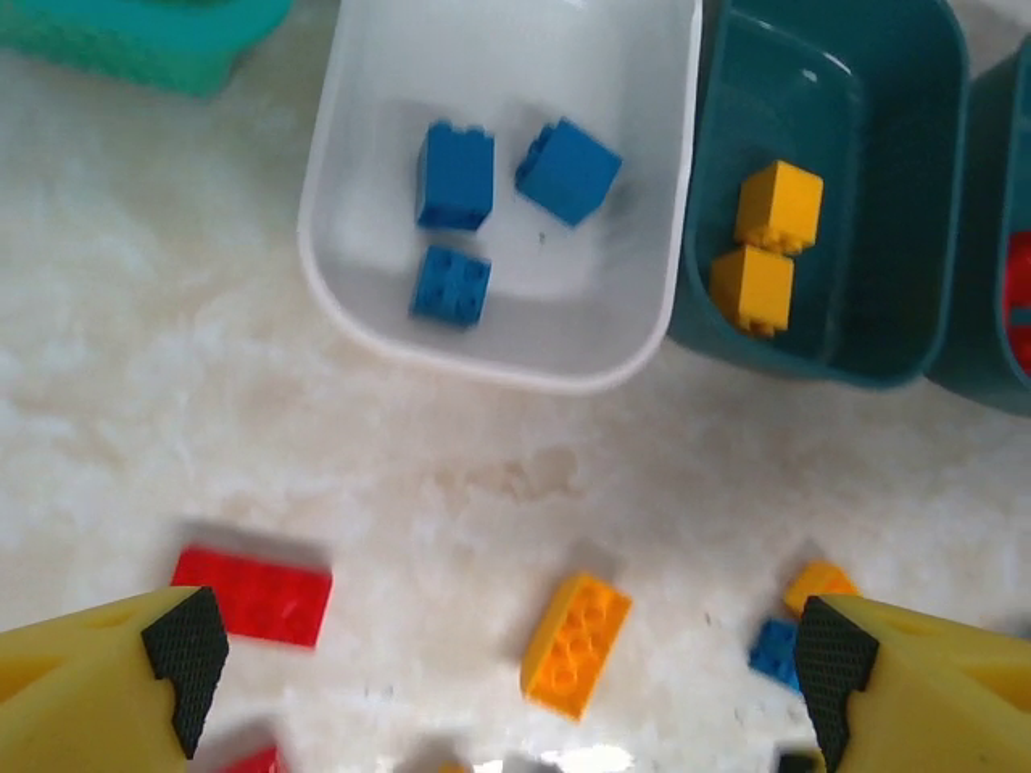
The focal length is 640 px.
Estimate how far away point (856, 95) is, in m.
0.41
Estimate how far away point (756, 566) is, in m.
0.36
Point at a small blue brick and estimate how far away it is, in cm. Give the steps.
Location: (448, 297)
Opposite edges: (443, 320), (460, 253)
Size in pixels = √((460 − 443)² + (320 − 253)²) = 69 px
Actual size ≈ 3.3 cm
Depth = focal length × actual size ÷ size in pixels = 640 × 3.3 ÷ 69 = 30.6 cm
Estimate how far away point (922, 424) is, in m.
0.41
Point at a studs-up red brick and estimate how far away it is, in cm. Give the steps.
Location: (274, 603)
Opposite edges: (173, 581), (325, 611)
Size in pixels = √((325 − 173)² + (611 − 581)²) = 155 px
Actual size ≈ 6.2 cm
Depth = focal length × actual size ÷ size in pixels = 640 × 6.2 ÷ 155 = 25.6 cm
